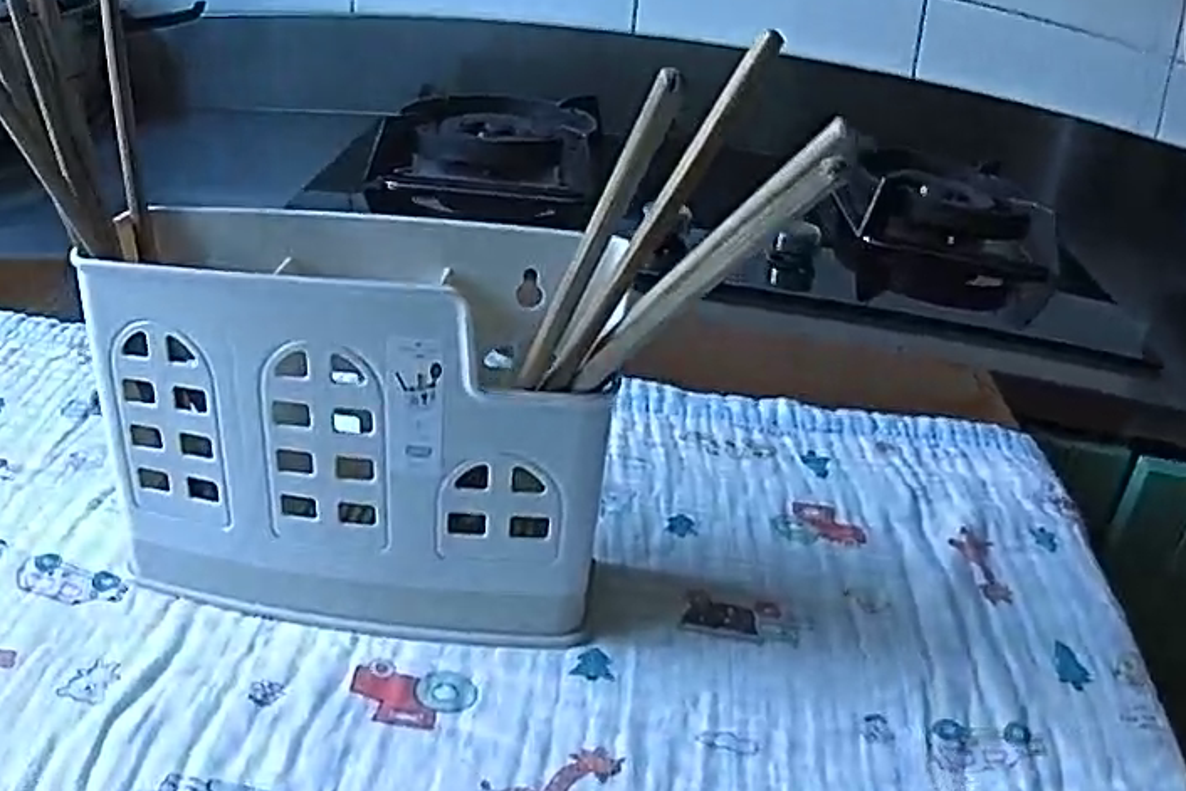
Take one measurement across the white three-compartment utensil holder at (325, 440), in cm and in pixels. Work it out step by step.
Physical size ≈ 15.6 cm
Edges: (323, 623), (352, 214)
Size in pixels = √((352 - 323)² + (623 - 214)²) = 410 px
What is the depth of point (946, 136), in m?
1.043
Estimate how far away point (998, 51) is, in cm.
99.5
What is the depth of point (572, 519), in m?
0.365
